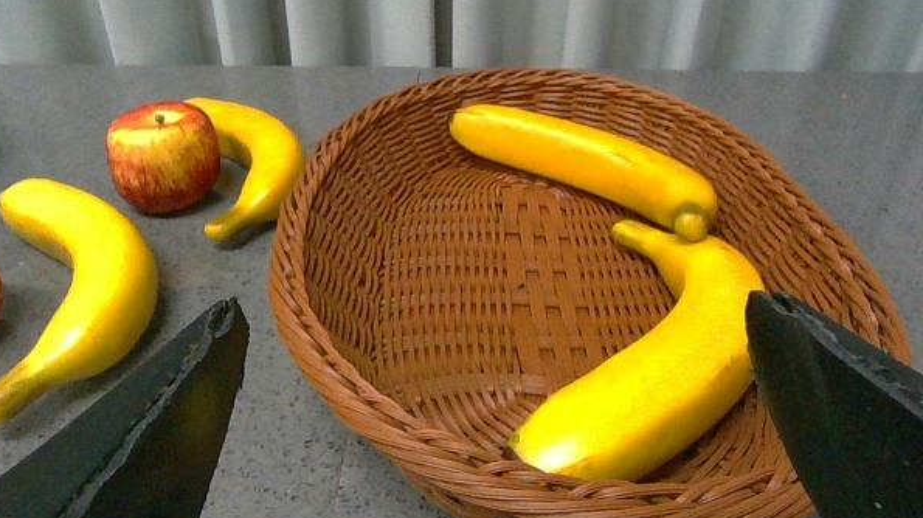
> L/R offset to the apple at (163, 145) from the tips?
left: 6.7 in
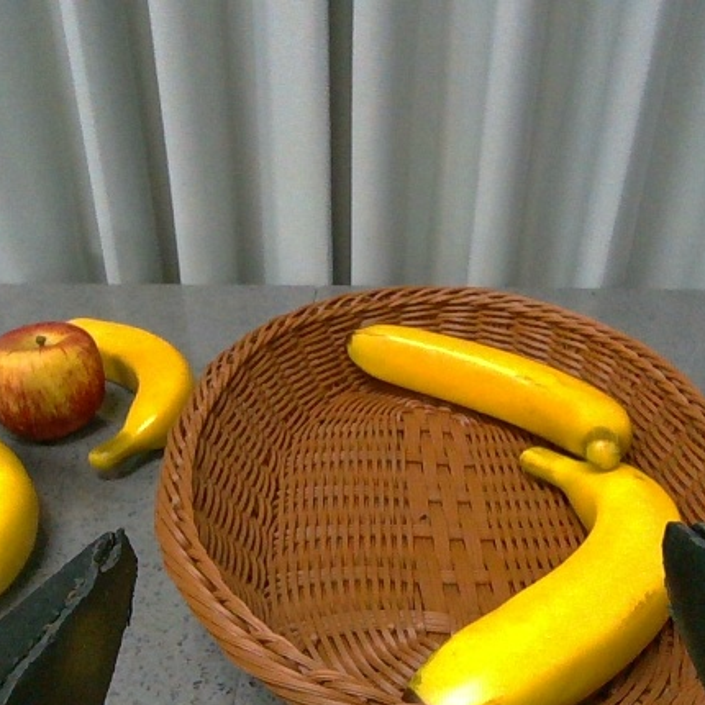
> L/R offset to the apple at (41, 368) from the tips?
left: 6.8 in
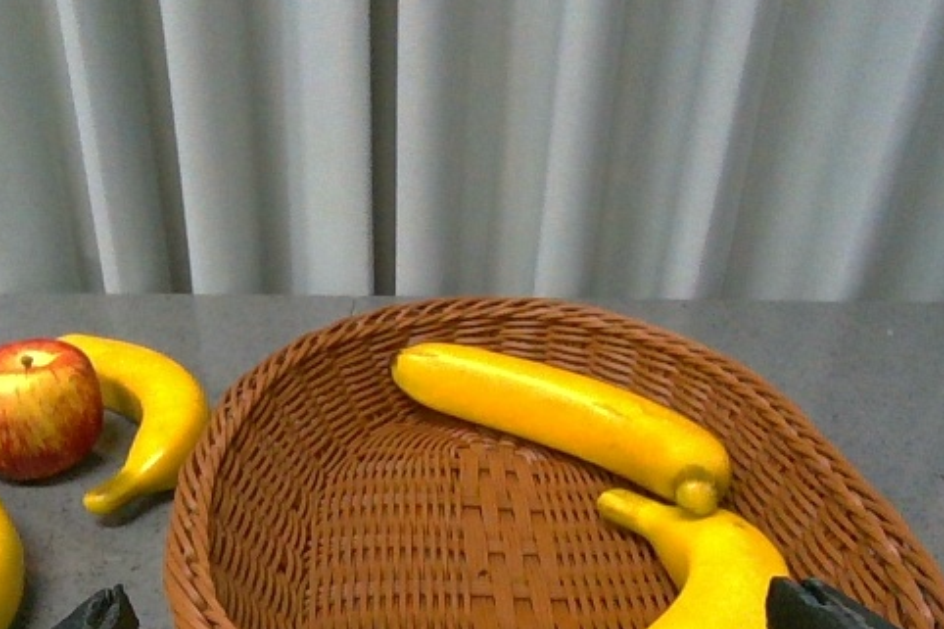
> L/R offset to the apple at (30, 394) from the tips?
left: 6.7 in
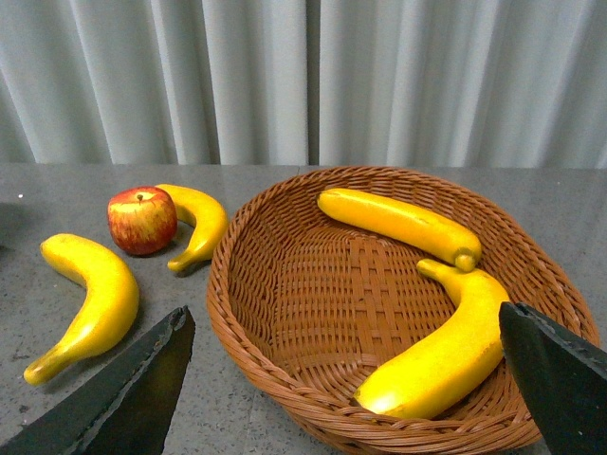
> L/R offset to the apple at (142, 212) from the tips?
left: 6.7 in
